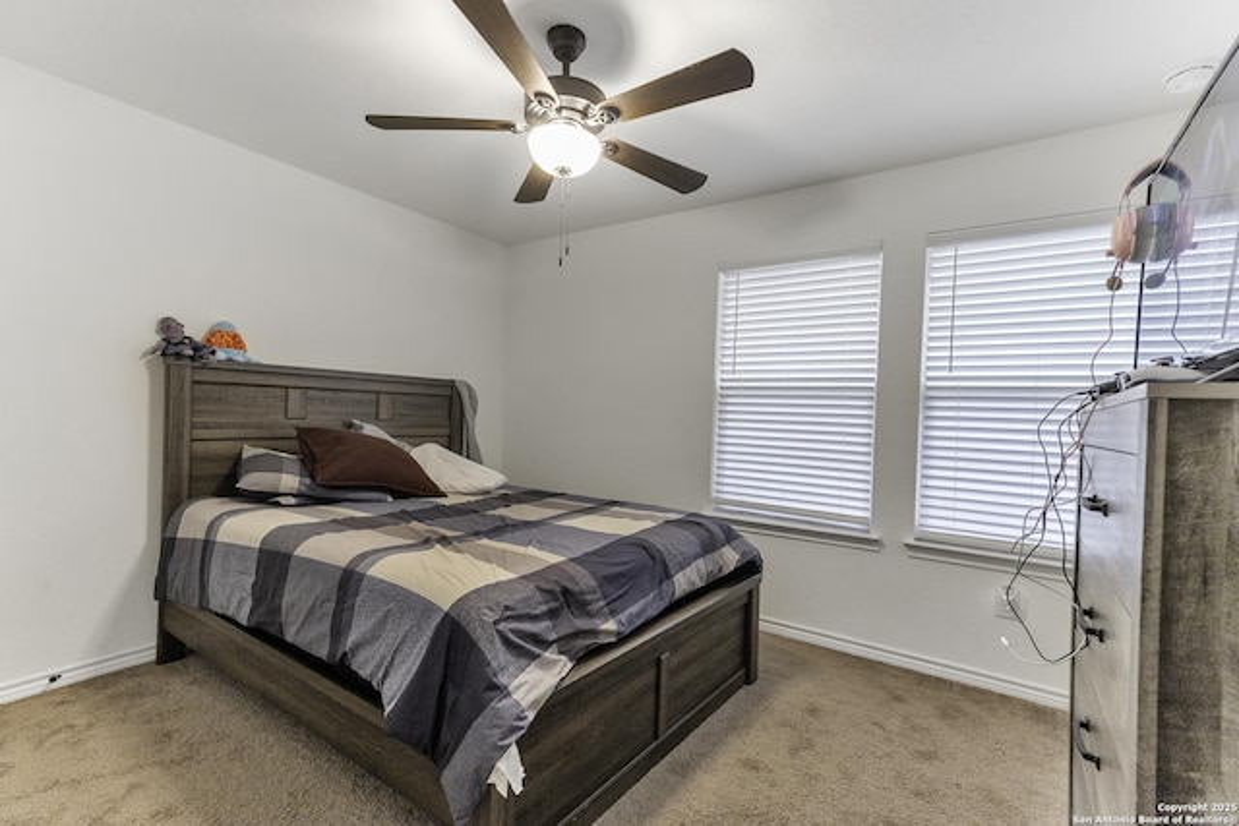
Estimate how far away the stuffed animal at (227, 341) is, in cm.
266.4
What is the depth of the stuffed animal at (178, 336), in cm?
249.2
